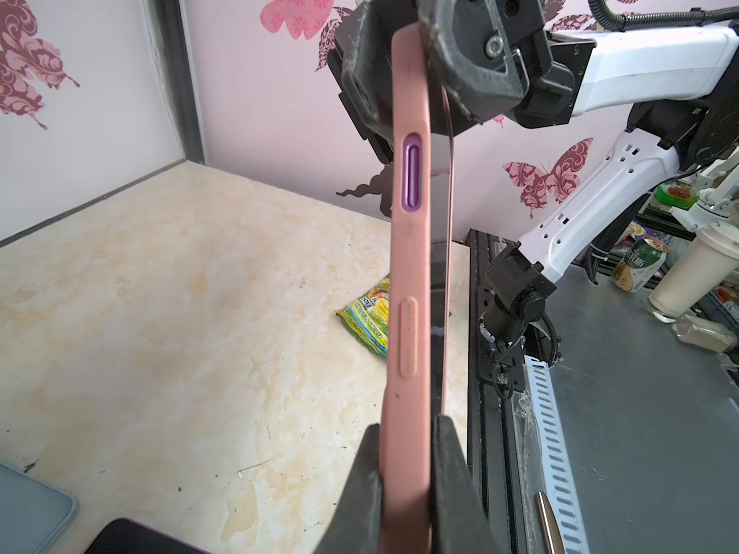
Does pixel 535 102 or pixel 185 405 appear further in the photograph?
pixel 185 405

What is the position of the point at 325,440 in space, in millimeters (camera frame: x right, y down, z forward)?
(-46, 172, 365)

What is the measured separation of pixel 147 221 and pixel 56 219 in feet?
0.46

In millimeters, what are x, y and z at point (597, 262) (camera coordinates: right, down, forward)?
(548, -32, 686)

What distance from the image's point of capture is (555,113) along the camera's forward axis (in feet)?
0.72

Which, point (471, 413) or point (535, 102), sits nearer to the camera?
point (535, 102)

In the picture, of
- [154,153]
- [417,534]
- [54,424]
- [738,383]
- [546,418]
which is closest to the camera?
[417,534]

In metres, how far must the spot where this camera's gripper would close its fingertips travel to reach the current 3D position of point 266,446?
0.31

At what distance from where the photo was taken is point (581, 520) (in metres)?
0.33

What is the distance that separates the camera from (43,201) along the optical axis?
58.4cm

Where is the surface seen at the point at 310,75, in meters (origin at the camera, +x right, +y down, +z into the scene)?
(-0.123, -0.405, 0.665)

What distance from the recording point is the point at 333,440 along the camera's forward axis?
14.34 inches

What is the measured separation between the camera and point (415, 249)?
3.17 inches

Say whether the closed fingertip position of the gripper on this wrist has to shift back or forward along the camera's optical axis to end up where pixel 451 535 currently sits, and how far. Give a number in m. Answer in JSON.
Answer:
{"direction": "back", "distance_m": 0.039}

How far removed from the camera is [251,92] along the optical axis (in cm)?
72.3

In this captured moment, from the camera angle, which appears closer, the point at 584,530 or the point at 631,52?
the point at 631,52

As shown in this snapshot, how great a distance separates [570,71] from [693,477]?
51.0 centimetres

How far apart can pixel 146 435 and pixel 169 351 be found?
0.323ft

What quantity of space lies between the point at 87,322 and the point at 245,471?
0.28 metres

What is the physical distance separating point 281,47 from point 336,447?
0.70 meters

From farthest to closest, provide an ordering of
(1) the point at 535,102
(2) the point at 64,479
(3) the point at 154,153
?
(3) the point at 154,153
(2) the point at 64,479
(1) the point at 535,102

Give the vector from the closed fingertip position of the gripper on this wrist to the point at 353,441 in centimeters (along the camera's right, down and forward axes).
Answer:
(-2.5, 12.8, 27.1)

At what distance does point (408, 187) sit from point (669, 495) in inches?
20.85

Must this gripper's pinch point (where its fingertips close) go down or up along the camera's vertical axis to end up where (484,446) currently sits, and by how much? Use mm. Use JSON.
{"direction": "down", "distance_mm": 148}

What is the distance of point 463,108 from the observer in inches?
4.08

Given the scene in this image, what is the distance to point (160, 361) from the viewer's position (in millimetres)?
409

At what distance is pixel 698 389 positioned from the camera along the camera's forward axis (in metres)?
0.48
